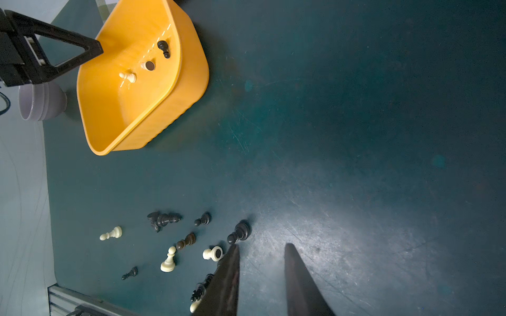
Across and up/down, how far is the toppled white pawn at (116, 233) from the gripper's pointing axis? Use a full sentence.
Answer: To center the toppled white pawn at (116, 233) on the tool axis, the gripper moves 294 mm to the left and 215 mm down.
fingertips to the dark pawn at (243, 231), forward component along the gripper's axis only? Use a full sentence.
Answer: The along-axis distance from the fingertips to the dark pawn at (243, 231) works out to 106 mm.
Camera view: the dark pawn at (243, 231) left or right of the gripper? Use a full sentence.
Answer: In this image, the dark pawn at (243, 231) sits on the gripper's left.
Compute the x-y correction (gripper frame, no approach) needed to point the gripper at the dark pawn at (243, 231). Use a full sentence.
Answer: The alignment correction needed for the dark pawn at (243, 231) in the gripper's own frame is 18 mm to the left and 102 mm down.
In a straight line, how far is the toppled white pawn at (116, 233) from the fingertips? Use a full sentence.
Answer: Measured at the fingertips, my distance to the toppled white pawn at (116, 233) is 415 mm.
